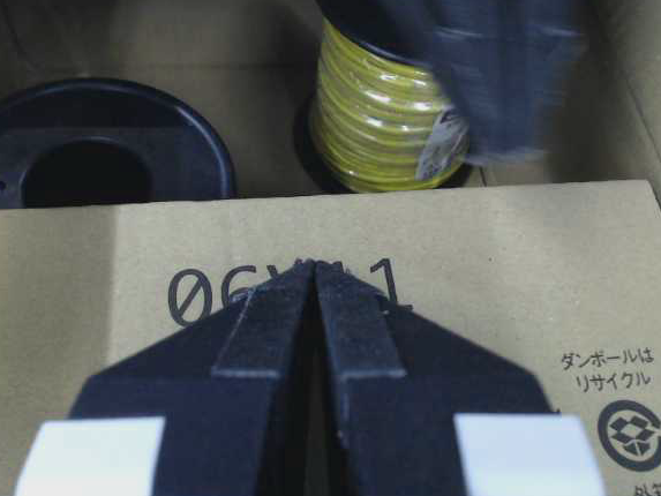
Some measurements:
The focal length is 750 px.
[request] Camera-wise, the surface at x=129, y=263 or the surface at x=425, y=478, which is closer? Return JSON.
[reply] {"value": "surface at x=425, y=478"}
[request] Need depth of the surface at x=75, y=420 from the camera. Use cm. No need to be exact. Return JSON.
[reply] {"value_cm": 8}
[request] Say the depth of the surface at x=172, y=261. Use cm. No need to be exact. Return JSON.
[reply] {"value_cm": 20}
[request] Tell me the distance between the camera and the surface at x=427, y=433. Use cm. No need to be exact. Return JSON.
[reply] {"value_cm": 8}
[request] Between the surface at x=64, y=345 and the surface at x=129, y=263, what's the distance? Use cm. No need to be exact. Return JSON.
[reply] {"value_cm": 3}
